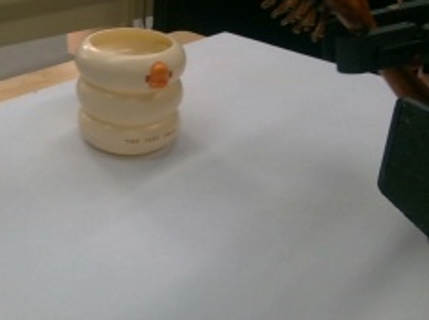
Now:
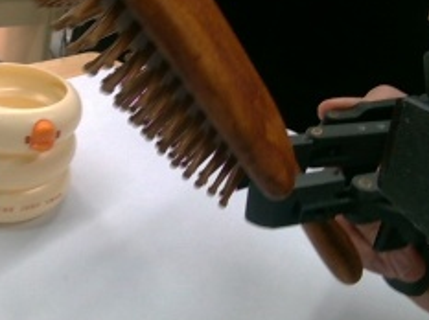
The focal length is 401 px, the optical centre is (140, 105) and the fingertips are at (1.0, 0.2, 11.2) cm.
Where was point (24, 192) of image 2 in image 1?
[146, 127]
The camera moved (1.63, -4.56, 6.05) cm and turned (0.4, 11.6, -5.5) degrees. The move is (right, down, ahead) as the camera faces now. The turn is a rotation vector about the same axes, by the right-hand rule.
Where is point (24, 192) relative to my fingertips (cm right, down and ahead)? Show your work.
In image 1: (146, 127)
Lens distortion: small
With the camera's turn undone = (146, 127) rotated by (-0.4, -11.6, 5.5) degrees = (62, 127)
Parallax in y = 127 − 192 = -65 px
Pixels from centre = 127 − 105 = 22 px
Depth = (focal length × move down − pixels from centre × move ahead) / parallax = (401 × (-4.56) − 22 × 6.05) / (-65) = (-1828.56 − 133.1) / (-65) = -1961.66 / (-65) = 30.2 cm
Right of the camera = (x − centre x) × depth / focal length = (24 − 140) × 30.2 / 401 = -8.7 cm
Down from the camera = (y − centre y) × depth / focal length = (192 − 105) × 30.2 / 401 = 6.6 cm
From the fingertips = (right, down, depth) − fingertips = (-8.7, 6.6, 30.2) − (1.0, 0.2, 11.2) = (-9.7, 6.4, 19.0) cm
Between the fingers? no
